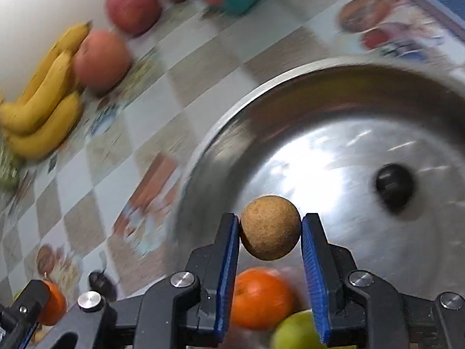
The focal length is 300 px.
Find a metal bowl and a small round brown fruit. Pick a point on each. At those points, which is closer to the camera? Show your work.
Metal bowl: at (310, 137), depth ≈ 21.1 cm
Small round brown fruit: at (269, 218), depth ≈ 11.3 cm
Compare the depths: 11.3 < 21.1
Closer: small round brown fruit
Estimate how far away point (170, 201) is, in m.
0.239
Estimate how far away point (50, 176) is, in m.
0.323
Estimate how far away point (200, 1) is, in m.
0.334
